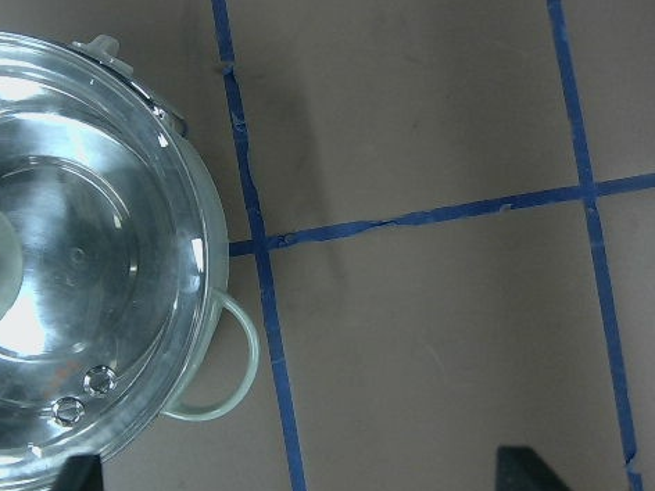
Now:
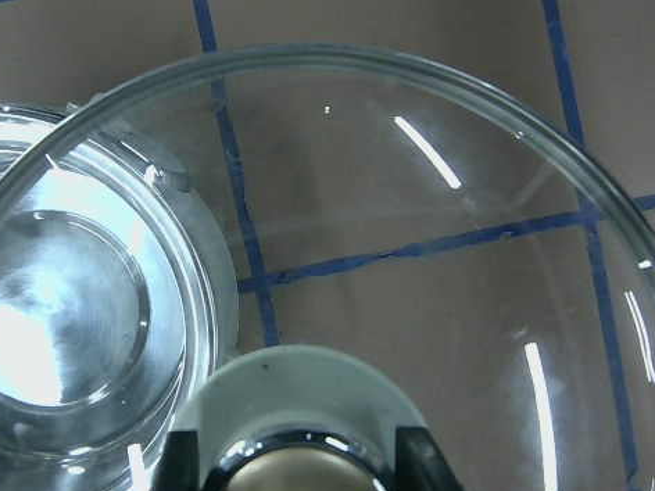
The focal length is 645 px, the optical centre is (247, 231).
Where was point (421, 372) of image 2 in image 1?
[417, 342]
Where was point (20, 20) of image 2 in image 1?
out of view
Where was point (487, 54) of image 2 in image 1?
[490, 31]
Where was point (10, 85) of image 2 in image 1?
hidden
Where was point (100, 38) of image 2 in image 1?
out of view
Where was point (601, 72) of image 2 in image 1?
[600, 53]
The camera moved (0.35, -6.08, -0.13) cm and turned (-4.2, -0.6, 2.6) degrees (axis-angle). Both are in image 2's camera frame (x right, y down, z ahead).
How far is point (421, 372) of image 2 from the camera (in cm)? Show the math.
In image 1: (417, 342)
Lens distortion: small
Without the rotation = (417, 342) rotated by (4.2, 0.6, -2.6) degrees = (426, 286)
Parallax in y = 286 - 372 = -86 px
Pixels from centre = 286 - 231 = 55 px
Depth = (focal length × move down - pixels from centre × move ahead) / parallax = (645 × (-6.08) - 55 × (-0.13)) / (-86) = (-3921.6 - (-7.15)) / (-86) = -3914.45 / (-86) = 45.5 cm
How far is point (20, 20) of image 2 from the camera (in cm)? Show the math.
In image 1: out of view, so can't triangulate
Estimated depth ≈ 45.6 cm
